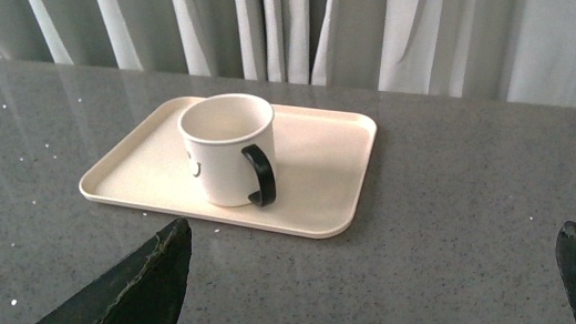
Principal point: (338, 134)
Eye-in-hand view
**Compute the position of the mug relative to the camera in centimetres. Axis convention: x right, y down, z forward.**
-12.4, -0.5, 48.3

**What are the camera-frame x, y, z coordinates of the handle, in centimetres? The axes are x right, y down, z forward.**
-7.1, 6.1, 41.9

